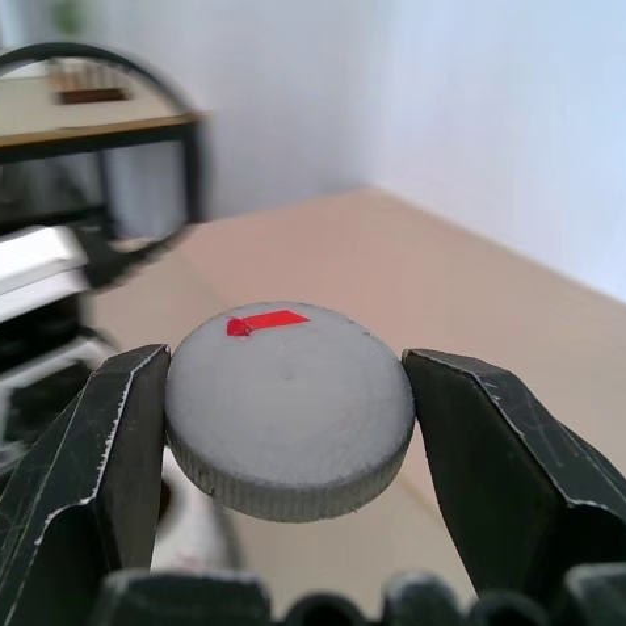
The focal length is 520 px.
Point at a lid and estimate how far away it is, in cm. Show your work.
Location: (288, 407)
Edges: (167, 412), (414, 412)
Size in pixels = 414 - 167 = 247 px
Physical size ≈ 4.5 cm
Depth = focal length × physical size / size in pixels = 520 × 4.5 / 247 = 9.5 cm
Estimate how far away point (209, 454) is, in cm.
8.4
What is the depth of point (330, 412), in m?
0.091
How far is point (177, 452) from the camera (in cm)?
9.1
